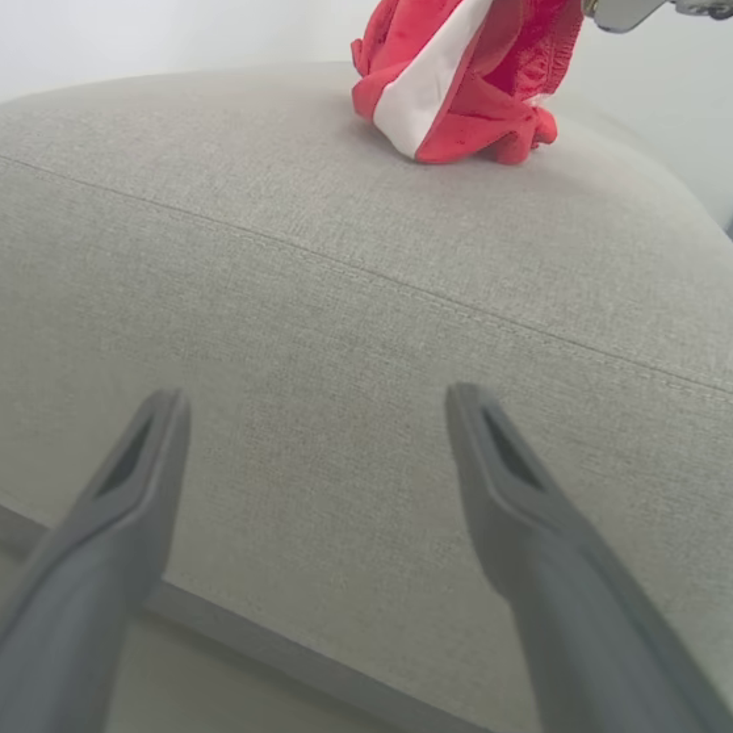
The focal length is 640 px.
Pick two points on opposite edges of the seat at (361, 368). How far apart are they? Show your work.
Real span ≈ 30.6 cm
Opposite edges: (249, 648), (442, 167)
Span in the image = √((442 - 249)² + (648 - 167)²) = 518 px
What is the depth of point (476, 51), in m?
0.355
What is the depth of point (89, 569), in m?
0.071
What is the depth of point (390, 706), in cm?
36.8
